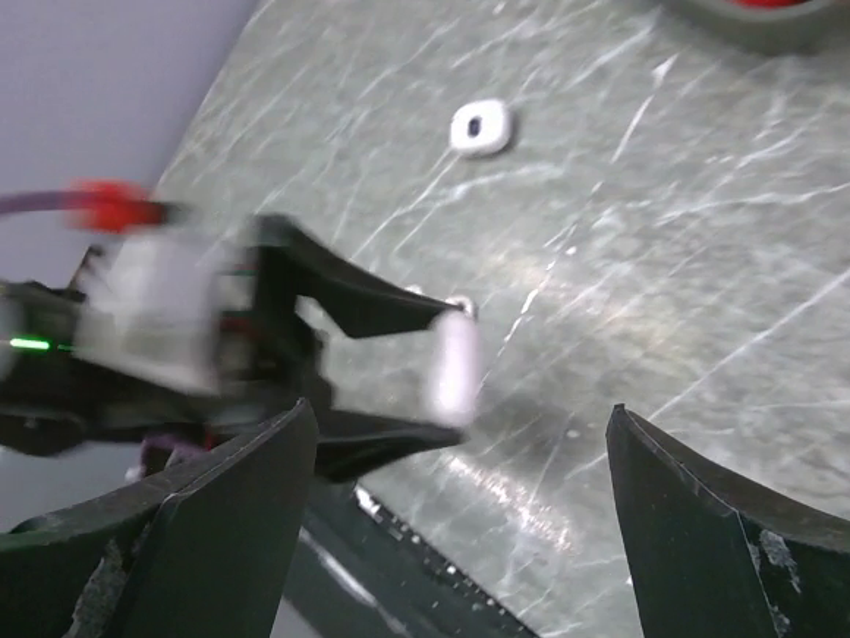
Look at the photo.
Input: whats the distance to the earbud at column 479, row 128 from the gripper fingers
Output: 395 mm
